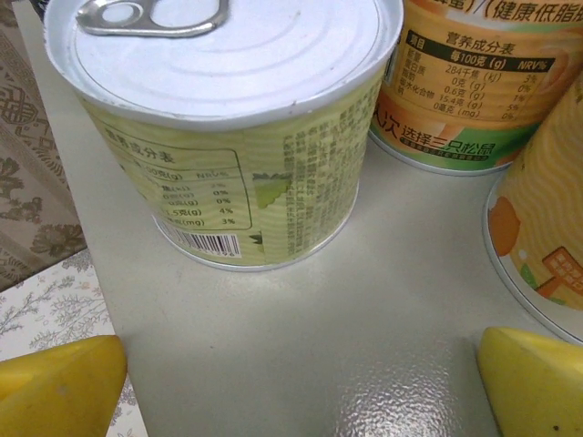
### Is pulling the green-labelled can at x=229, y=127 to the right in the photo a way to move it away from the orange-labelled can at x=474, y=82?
no

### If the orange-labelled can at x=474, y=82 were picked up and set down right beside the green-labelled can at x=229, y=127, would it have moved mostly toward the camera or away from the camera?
toward the camera

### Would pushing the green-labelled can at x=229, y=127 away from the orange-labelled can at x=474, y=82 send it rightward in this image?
no

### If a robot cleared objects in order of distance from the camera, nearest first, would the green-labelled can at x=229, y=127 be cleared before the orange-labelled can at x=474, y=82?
yes

